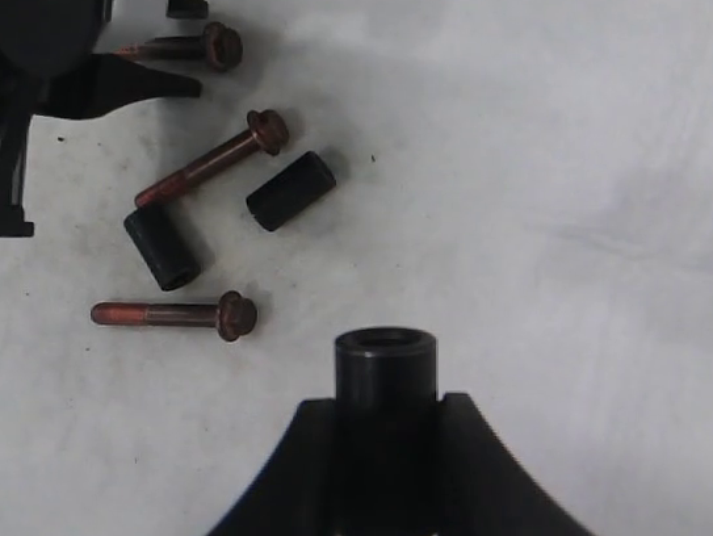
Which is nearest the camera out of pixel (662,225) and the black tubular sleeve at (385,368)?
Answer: the black tubular sleeve at (385,368)
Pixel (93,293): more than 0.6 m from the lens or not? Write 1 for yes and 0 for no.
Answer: 0
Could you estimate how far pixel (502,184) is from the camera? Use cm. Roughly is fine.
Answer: 25 cm
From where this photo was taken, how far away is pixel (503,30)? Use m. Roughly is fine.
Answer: 0.25 m
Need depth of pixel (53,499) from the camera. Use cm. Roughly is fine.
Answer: 30 cm
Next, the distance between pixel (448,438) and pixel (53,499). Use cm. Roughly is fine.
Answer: 26 cm
